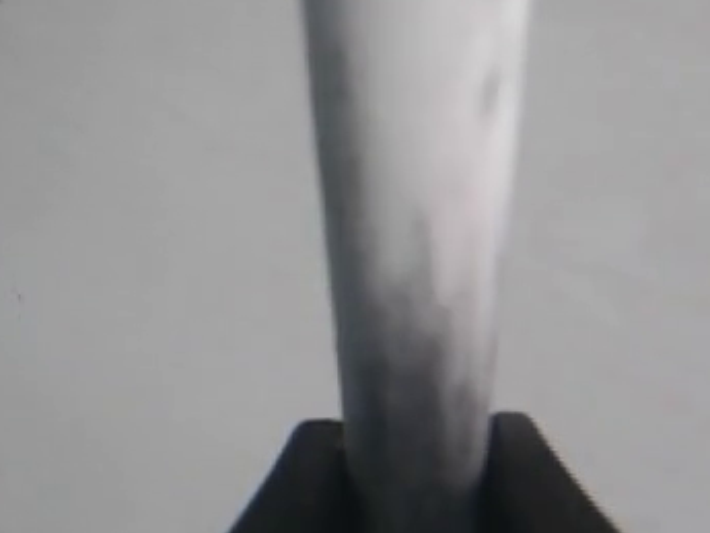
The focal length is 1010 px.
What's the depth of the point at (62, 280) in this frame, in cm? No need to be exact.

32 centimeters.

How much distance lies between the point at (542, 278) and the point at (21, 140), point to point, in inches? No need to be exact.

6 inches.

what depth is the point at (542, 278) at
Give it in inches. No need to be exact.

11 inches.

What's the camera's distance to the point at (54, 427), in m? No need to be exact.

0.33 meters.

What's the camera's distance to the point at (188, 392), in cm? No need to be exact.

32 centimeters.

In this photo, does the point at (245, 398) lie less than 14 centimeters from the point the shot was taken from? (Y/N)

N.

